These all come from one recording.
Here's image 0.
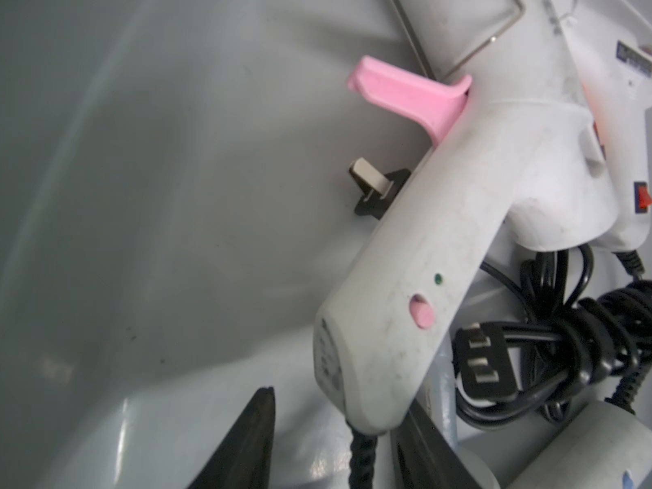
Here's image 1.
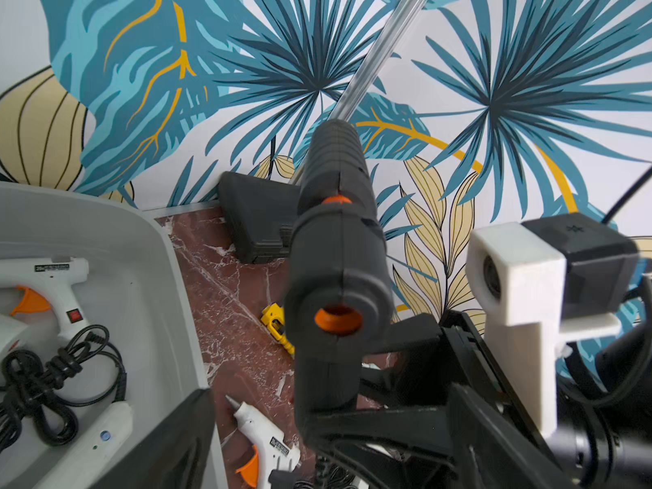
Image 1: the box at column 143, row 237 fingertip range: 37 centimetres
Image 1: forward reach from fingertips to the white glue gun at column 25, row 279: 19 centimetres
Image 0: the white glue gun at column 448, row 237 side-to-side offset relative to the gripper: right by 4 centimetres
